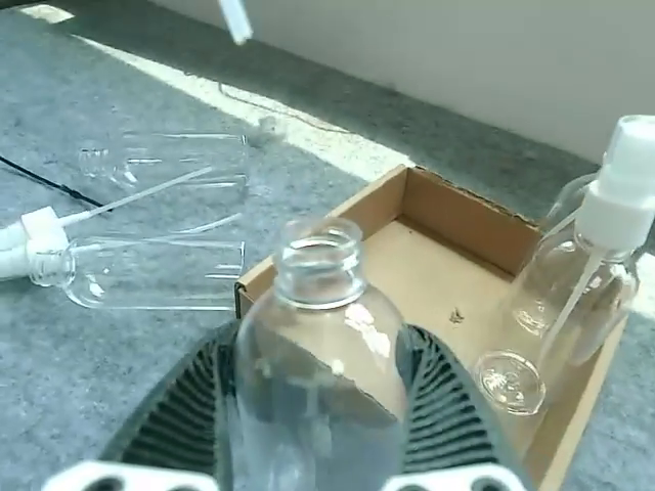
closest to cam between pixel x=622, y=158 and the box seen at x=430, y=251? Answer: Between pixel x=622, y=158 and the box seen at x=430, y=251, the one closer to the camera is pixel x=622, y=158.
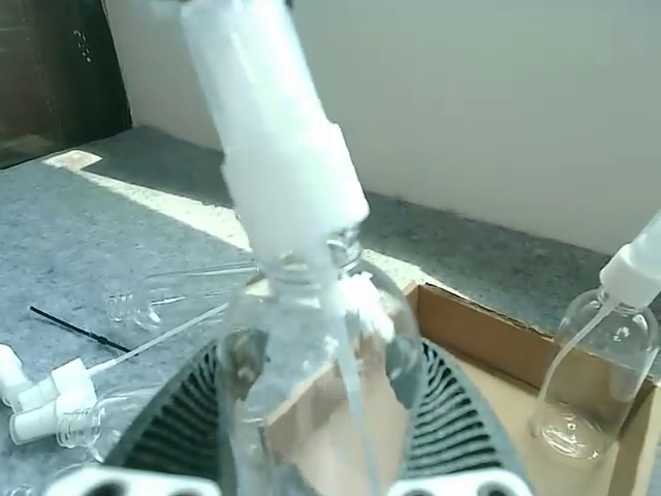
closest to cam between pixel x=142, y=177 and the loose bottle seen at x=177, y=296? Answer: Between pixel x=142, y=177 and the loose bottle seen at x=177, y=296, the one closer to the camera is the loose bottle seen at x=177, y=296.
